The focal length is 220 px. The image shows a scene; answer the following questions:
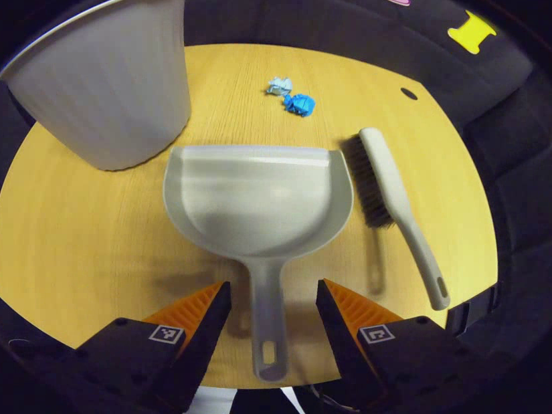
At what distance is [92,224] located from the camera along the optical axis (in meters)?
0.197

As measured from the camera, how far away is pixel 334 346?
90 millimetres

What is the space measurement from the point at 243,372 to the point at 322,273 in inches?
6.02

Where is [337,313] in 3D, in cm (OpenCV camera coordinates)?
(3.5, 6.7, 10.2)

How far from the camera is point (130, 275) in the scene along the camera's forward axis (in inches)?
7.24

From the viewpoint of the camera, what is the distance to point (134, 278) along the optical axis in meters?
0.184

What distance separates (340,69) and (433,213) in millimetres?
426

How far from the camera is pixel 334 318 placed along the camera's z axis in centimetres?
10.2

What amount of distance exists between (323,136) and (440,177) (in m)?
0.236

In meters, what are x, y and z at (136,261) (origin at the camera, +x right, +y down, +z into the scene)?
(-0.153, 0.068, 0.191)

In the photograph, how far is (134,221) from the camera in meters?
0.208

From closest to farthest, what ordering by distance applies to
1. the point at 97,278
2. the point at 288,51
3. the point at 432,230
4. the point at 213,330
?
1. the point at 213,330
2. the point at 97,278
3. the point at 432,230
4. the point at 288,51

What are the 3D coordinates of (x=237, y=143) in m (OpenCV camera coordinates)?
(-0.051, -0.096, 0.271)

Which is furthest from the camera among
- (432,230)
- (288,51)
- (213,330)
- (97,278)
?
(288,51)

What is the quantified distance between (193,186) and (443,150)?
1.568 ft

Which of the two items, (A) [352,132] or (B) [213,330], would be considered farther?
(A) [352,132]

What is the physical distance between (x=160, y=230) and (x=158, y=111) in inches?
5.90

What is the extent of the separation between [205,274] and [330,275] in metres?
0.132

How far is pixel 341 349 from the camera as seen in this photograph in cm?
8.0

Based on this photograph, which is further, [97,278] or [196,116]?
[196,116]

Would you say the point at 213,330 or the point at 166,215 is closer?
the point at 213,330

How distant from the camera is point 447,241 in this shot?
251 mm

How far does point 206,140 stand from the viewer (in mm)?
266
